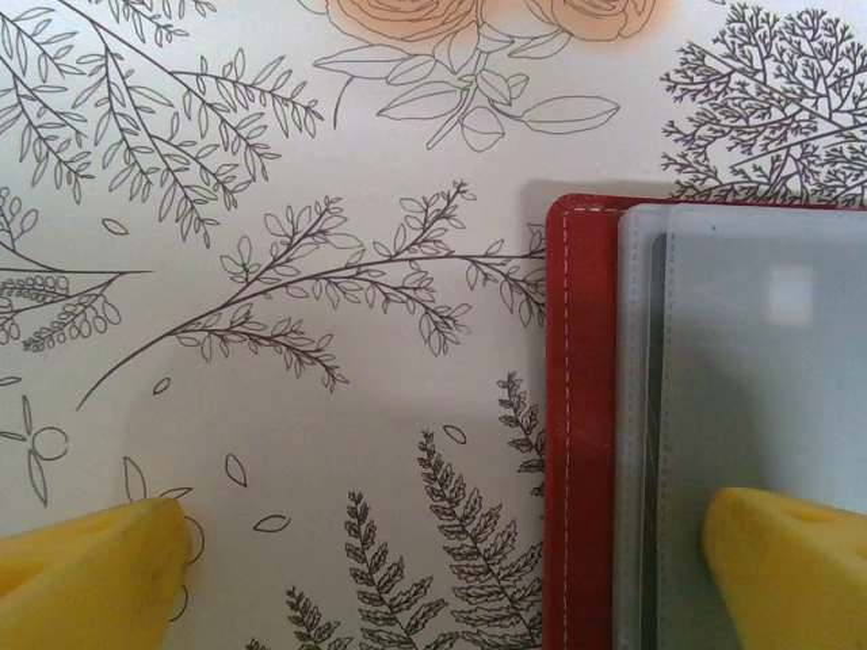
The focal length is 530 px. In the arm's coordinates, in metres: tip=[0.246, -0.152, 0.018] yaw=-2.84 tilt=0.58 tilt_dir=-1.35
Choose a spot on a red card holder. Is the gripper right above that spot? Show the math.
Red card holder: at (583, 434)
Going straight down, the gripper lands at: (445, 509)
Error right in the picture ≈ 0.025 m
Error up in the picture ≈ 0.014 m
Picture right, in the arm's axes = (cos(yaw), sin(yaw)) = (cos(-2.84), sin(-2.84)) = (-0.955, -0.297)
Picture up, in the arm's axes = (-sin(yaw), cos(yaw)) = (0.297, -0.955)
Move = error right · picture right + error up · picture up = 0.025 · (-0.955, -0.297) + 0.014 · (0.297, -0.955) = (-0.020, -0.021) m
Goal = tip + move = (0.246, -0.152) + (-0.020, -0.021) = (0.226, -0.173) m
Length of the move = √((-0.020)² + (-0.021)²) = 0.029 m
Lined up (within 0.02 m)? 0.029 ≥ 0.02, so no
